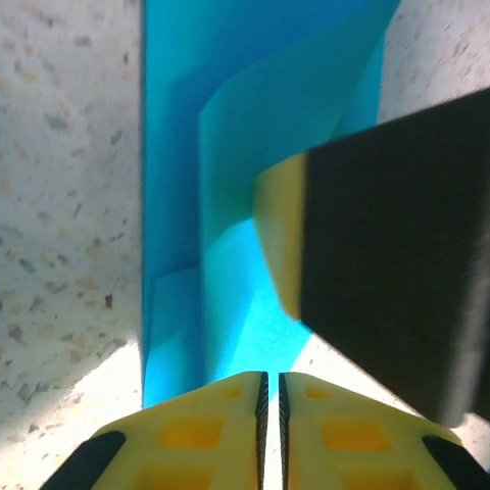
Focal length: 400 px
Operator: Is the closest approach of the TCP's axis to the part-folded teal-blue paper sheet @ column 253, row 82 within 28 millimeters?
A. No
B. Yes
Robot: A
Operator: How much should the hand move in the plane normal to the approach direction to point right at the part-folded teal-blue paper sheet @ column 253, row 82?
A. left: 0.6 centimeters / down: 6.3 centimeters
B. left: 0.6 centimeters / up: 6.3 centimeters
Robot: B
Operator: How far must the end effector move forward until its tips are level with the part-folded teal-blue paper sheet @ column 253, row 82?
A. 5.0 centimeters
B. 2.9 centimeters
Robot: A
